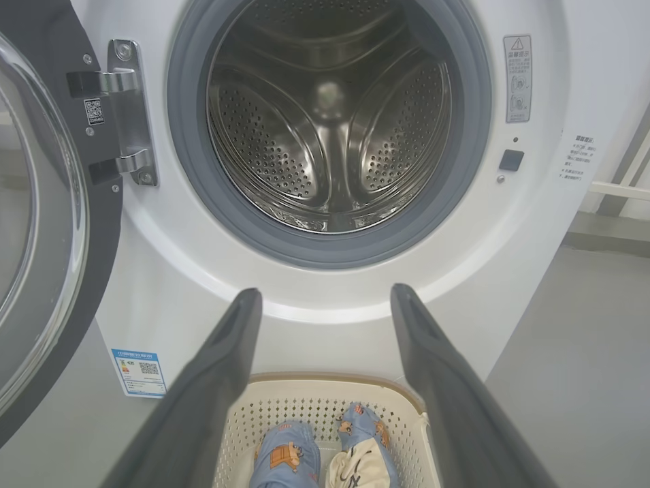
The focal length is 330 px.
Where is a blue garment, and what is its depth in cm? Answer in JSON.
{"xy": [288, 452], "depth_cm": 44.2}
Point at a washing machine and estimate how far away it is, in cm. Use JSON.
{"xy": [173, 151], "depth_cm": 35.6}
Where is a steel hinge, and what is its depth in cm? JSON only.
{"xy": [119, 83], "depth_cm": 29.8}
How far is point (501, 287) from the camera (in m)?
0.44
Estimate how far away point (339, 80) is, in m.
0.63
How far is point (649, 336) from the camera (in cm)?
89.7
